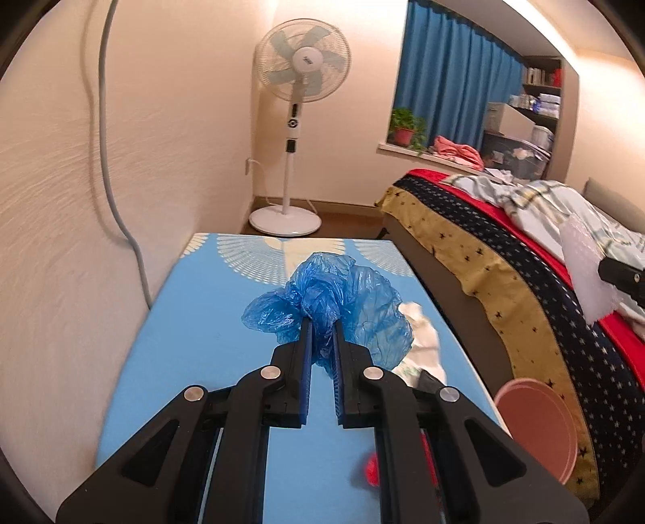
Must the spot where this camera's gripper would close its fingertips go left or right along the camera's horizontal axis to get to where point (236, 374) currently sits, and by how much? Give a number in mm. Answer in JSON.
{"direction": "left", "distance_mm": 102}

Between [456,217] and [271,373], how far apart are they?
77.0cm

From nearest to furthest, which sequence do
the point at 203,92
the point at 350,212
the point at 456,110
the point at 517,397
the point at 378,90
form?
the point at 517,397, the point at 203,92, the point at 378,90, the point at 350,212, the point at 456,110

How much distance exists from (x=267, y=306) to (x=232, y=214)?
0.91 meters

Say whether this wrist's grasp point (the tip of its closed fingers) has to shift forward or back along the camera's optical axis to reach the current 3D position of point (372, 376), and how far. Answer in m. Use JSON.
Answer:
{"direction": "back", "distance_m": 0.055}

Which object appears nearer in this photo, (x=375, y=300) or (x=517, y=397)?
(x=375, y=300)

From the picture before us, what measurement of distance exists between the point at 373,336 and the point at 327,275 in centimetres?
4.1

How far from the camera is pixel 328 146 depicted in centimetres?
136.7

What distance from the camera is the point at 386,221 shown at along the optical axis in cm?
119.9

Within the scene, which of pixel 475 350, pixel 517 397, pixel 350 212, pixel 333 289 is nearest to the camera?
pixel 333 289

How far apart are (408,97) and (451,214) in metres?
1.69

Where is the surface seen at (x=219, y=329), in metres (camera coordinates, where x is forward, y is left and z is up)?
(0.309, 0.141, -0.090)

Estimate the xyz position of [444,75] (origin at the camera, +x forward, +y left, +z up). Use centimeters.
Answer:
(161.5, -112.9, 174.8)

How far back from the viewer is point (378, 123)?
132.5 centimetres

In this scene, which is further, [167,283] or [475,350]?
[475,350]

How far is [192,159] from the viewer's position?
0.43m

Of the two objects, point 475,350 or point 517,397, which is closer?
point 517,397

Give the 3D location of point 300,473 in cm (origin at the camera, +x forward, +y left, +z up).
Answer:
(17.2, 2.2, -20.0)

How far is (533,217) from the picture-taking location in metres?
0.49

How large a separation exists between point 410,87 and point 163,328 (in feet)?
7.82

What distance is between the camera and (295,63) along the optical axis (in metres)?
0.80

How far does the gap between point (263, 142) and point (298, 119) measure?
325 mm

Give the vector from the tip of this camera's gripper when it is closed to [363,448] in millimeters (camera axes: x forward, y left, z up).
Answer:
(72, -41, -156)

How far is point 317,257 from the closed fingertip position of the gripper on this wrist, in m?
0.04

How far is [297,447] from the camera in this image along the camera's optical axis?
0.20 metres

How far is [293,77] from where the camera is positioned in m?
0.88

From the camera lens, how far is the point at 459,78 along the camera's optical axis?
1.60 metres
